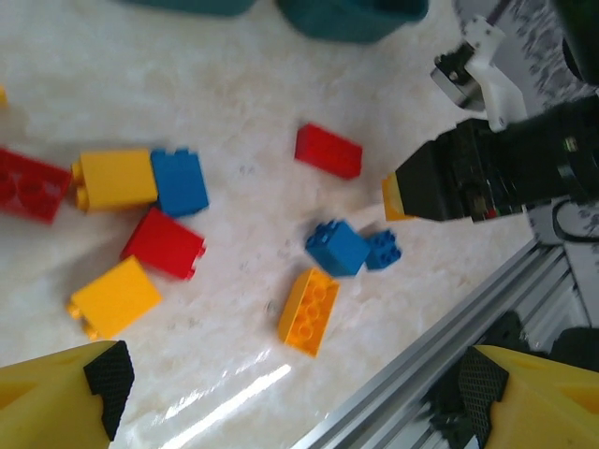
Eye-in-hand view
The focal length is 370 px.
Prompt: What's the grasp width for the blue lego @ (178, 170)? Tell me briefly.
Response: Something like 30 mm.

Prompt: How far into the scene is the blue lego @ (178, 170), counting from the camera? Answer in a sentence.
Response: I'd say 238 mm.

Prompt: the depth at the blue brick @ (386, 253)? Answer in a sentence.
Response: The blue brick @ (386, 253) sits about 346 mm away.

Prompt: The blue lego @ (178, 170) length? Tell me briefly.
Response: About 43 mm.

